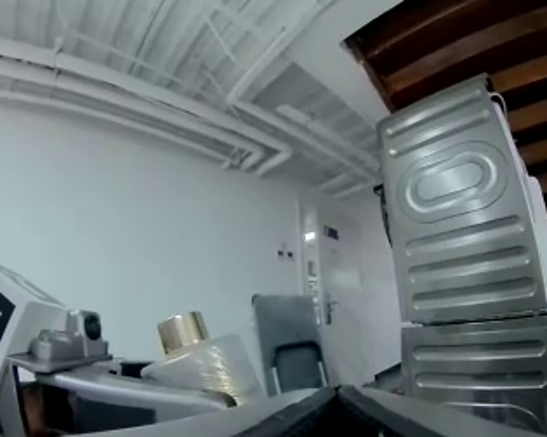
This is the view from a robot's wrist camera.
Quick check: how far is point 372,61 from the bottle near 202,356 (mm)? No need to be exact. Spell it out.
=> one thousand eight hundred millimetres
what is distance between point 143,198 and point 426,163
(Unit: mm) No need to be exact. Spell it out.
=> one thousand seven hundred eight millimetres
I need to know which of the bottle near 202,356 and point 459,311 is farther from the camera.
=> point 459,311
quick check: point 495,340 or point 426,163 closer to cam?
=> point 495,340
